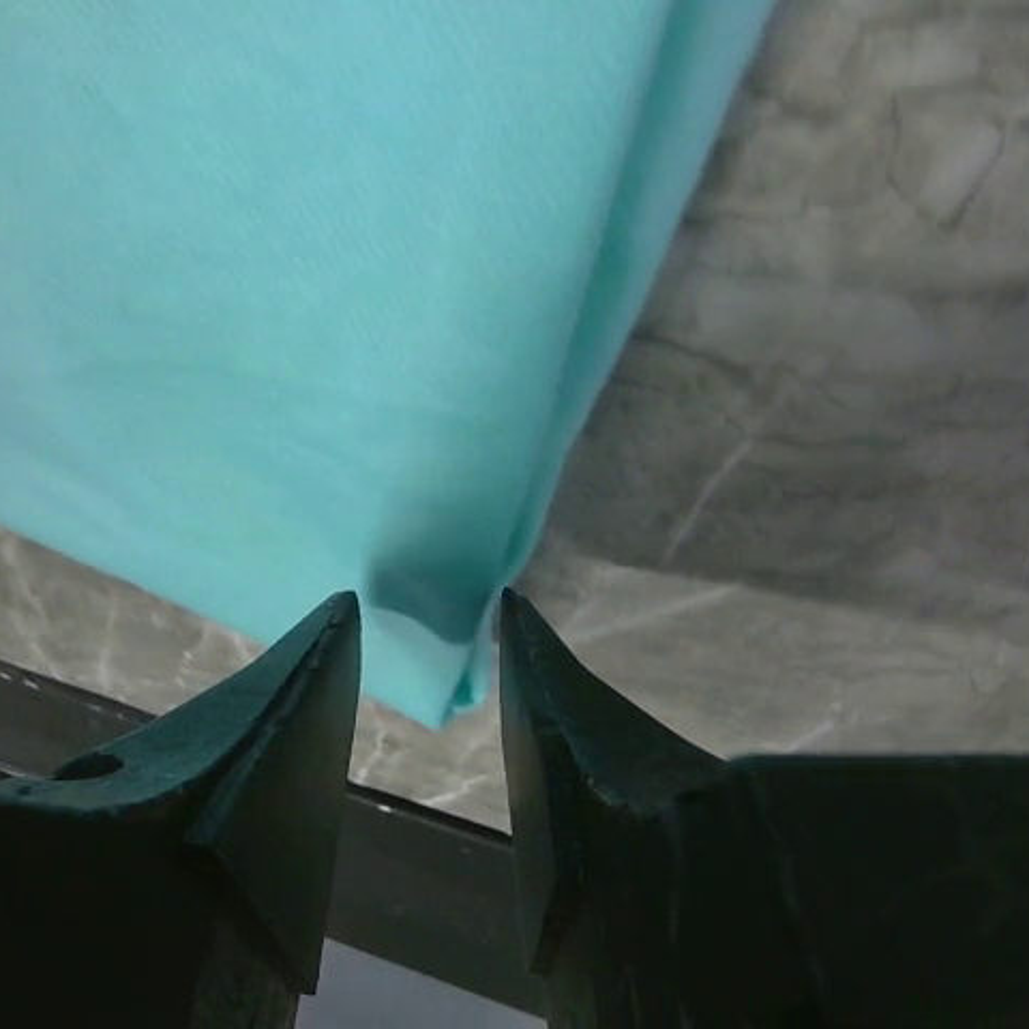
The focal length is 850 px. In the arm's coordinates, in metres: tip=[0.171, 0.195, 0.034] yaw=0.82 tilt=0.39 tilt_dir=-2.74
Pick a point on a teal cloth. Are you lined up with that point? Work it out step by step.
Teal cloth: at (241, 299)
Where the gripper would land: (452, 567)
Error right in the picture ≈ -0.035 m
Error up in the picture ≈ 0.049 m
Picture right, in the arm's axes = (cos(yaw), sin(yaw)) = (cos(0.82), sin(0.82)) = (0.682, 0.731)
Picture up, in the arm's axes = (-sin(yaw), cos(yaw)) = (-0.731, 0.682)
Move = error right · picture right + error up · picture up = -0.035 · (0.682, 0.731) + 0.049 · (-0.731, 0.682) = (-0.060, 0.008) m
Goal = tip + move = (0.171, 0.195) + (-0.060, 0.008) = (0.111, 0.203) m
Distance to move = √((-0.060)² + 0.008²) = 0.061 m
Lined up (within 0.02 m)? 0.061 ≥ 0.02, so no
